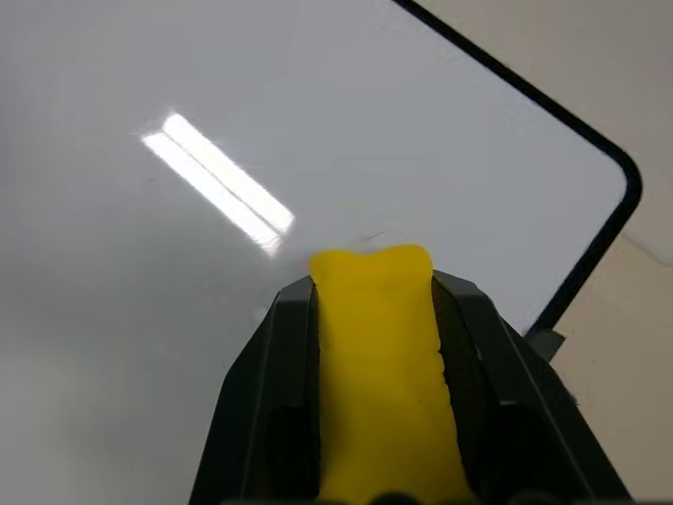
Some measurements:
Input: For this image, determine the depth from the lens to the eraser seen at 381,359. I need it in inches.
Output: I'd estimate 3.3 in.
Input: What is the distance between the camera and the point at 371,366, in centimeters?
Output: Close to 8.4 cm.
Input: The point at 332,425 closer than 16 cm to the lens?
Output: Yes.
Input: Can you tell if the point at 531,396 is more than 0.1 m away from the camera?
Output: No.
